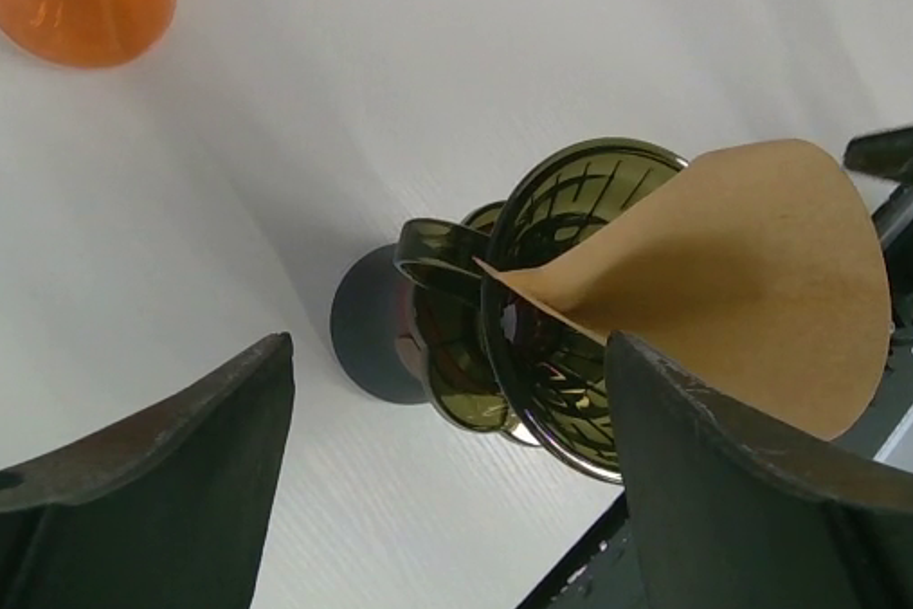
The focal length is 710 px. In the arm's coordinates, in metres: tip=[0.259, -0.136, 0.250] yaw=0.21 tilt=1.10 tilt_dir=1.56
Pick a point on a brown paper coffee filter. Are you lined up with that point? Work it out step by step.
Brown paper coffee filter: at (748, 271)
Spot straight below the gripper: (276, 371)
Error right in the picture ≈ 0.114 m
Error up in the picture ≈ 0.026 m
Picture right, in the arm's axes = (cos(yaw), sin(yaw)) = (cos(0.21), sin(0.21)) = (0.978, 0.208)
Picture up, in the arm's axes = (-sin(yaw), cos(yaw)) = (-0.208, 0.978)
Move = error right × picture right + error up × picture up = 0.114 × (0.978, 0.208) + 0.026 × (-0.208, 0.978) = (0.106, 0.049) m
New position = tip + move = (0.259, -0.136) + (0.106, 0.049) = (0.365, -0.087) m
Distance to move = √(0.106² + 0.049²) = 0.117 m
Lined up (within 0.02 m)? 0.117 ≥ 0.02, so no
